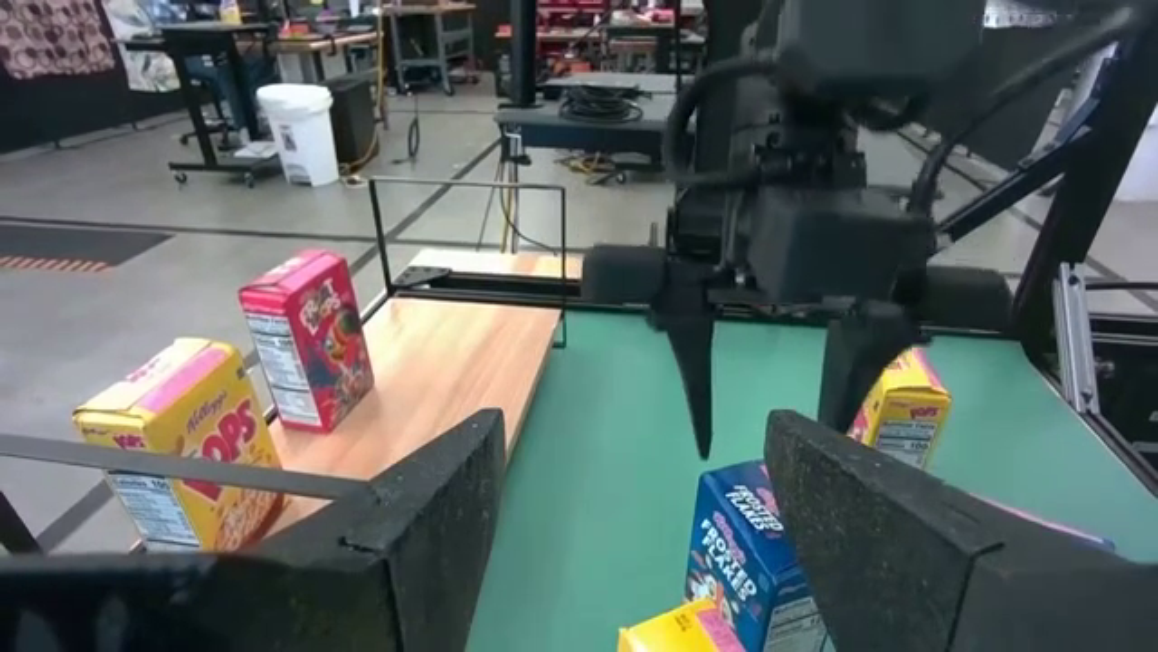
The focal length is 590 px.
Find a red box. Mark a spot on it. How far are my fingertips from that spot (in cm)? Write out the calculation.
Where the fingertips would meet: at (638, 434), depth ~ 11.0 cm
Red box: at (299, 305), depth ~ 40.9 cm
Forward = object depth - fingertip depth = 40.9 - 11.0 = 29.9 cm
Right of the fingertips ~ -20.9 cm
Down from the fingertips ~ -3.7 cm
Total distance = sqrt(forward**2 + right**2 + down**2) = sqrt(29.9**2 + (-20.9)**2 + (-3.7)**2) = 36.7 cm
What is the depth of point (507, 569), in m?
0.40
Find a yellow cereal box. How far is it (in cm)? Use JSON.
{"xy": [178, 410], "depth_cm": 29.7}
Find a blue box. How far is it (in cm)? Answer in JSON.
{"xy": [746, 573], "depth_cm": 28.2}
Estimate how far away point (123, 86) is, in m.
4.66
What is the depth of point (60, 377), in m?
2.02
